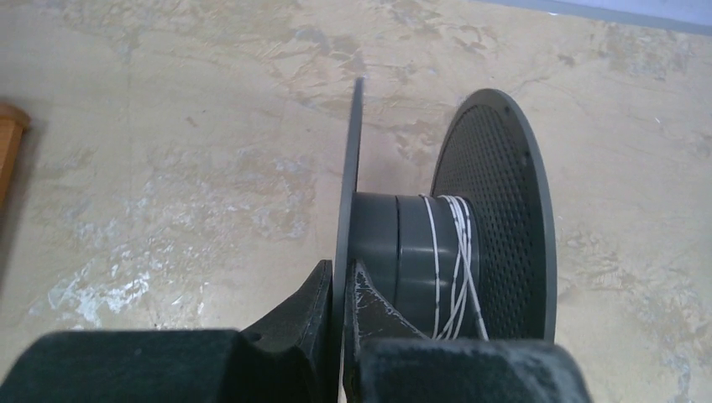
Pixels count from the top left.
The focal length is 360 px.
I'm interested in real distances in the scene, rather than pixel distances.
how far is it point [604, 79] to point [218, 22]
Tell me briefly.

Just about 45cm.

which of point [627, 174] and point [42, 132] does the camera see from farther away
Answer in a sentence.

Point [627, 174] is the farther one.

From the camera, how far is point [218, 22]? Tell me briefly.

Estimated at 36cm.

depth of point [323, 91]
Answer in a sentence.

It's roughly 36cm from the lens.

